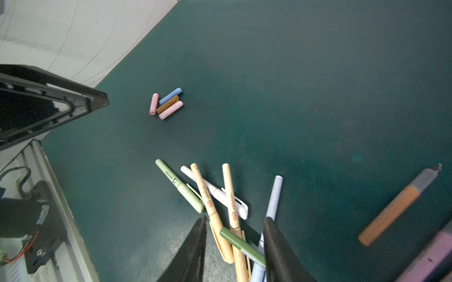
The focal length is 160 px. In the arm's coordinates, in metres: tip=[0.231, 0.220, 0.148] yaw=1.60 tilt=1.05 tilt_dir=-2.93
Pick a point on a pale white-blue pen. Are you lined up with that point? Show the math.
Pale white-blue pen: pixel (256, 271)
Where the gripper would land if lowered vertically: (263, 235)
Gap right in the image ~ -0.010 m
Gap up in the image ~ -0.034 m
Image right, in the arm's axes = (cos(yaw), sin(yaw)) = (cos(1.60), sin(1.60)) = (-0.029, 1.000)
Image up, in the arm's axes = (-sin(yaw), cos(yaw)) = (-1.000, -0.029)
Move = gap right * image right + gap up * image up = -0.010 * (-0.029, 1.000) + (-0.034) * (-1.000, -0.029) = (0.034, -0.009) m
Target = tip + move = (0.231, 0.220) + (0.034, -0.009) = (0.265, 0.211) m
Length of the move = sqrt(0.034**2 + (-0.009)**2) = 0.035 m
Lined up (within 0.02 m)? 0.035 >= 0.02, so no
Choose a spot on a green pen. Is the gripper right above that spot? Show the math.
Green pen: pixel (192, 196)
Where the gripper would land if lowered vertically: (263, 235)
Gap right in the image ~ -0.104 m
Gap up in the image ~ 0.049 m
Image right, in the arm's axes = (cos(yaw), sin(yaw)) = (cos(1.60), sin(1.60)) = (-0.029, 1.000)
Image up, in the arm's axes = (-sin(yaw), cos(yaw)) = (-1.000, -0.029)
Move = gap right * image right + gap up * image up = -0.104 * (-0.029, 1.000) + 0.049 * (-1.000, -0.029) = (-0.046, -0.105) m
Target = tip + move = (0.231, 0.220) + (-0.046, -0.105) = (0.185, 0.115) m
Length of the move = sqrt((-0.046)**2 + (-0.105)**2) = 0.115 m
Lined up (within 0.02 m)? 0.115 >= 0.02, so no
